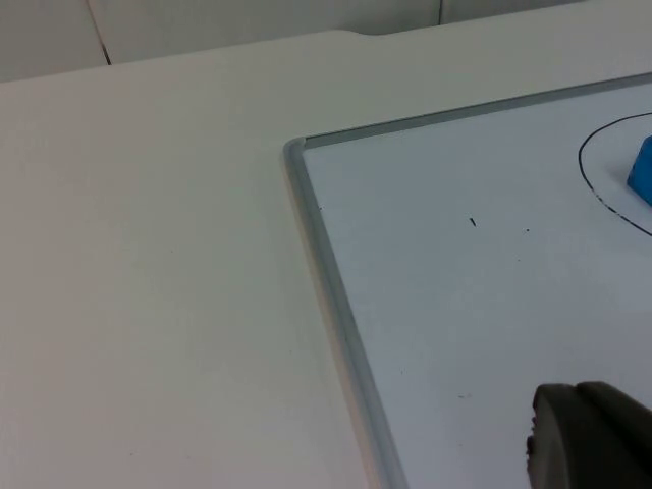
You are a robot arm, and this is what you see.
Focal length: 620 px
**Question:** Is the spot at pixel (x=198, y=69) less than 30 centimetres from the camera?
**Answer:** No.

**Question:** Is the spot at pixel (x=542, y=125) less than 30 centimetres from the camera?
**Answer:** No.

**Question:** Is the spot at pixel (x=603, y=146) less than 78 centimetres from the camera?
**Answer:** Yes.

**Question:** Is the spot at pixel (x=308, y=405) less than 20 centimetres from the camera?
**Answer:** No.

